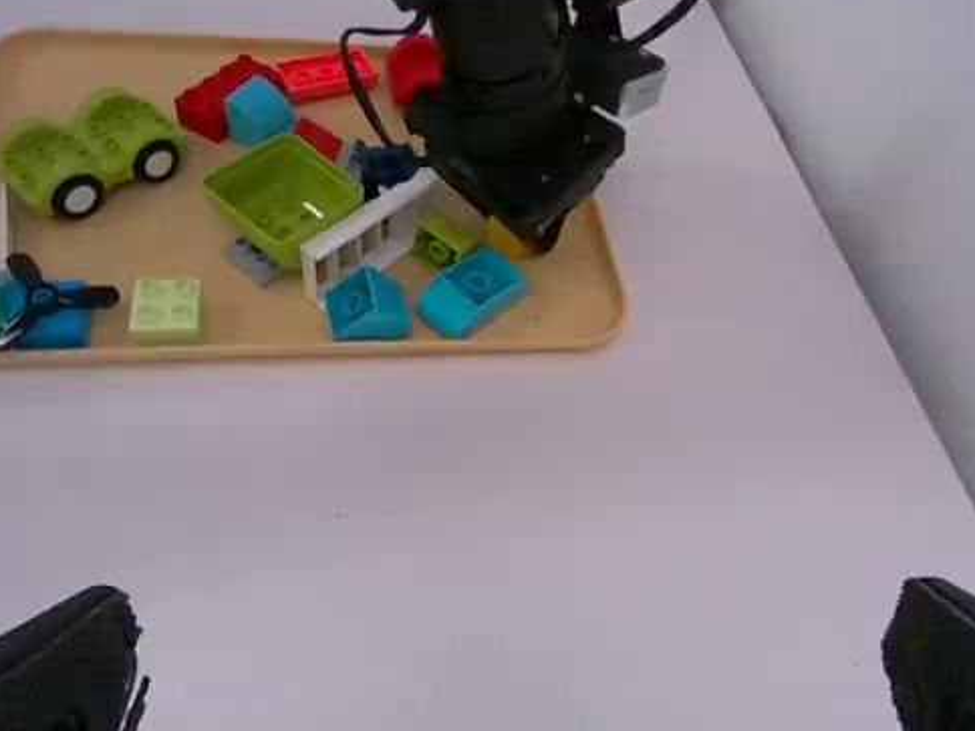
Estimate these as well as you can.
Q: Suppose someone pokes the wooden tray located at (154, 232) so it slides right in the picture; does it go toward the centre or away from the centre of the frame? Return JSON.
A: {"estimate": "toward the centre"}
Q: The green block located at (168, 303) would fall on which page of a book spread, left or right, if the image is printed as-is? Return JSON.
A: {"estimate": "left"}
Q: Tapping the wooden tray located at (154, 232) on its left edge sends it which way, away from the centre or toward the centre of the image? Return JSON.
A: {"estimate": "toward the centre"}
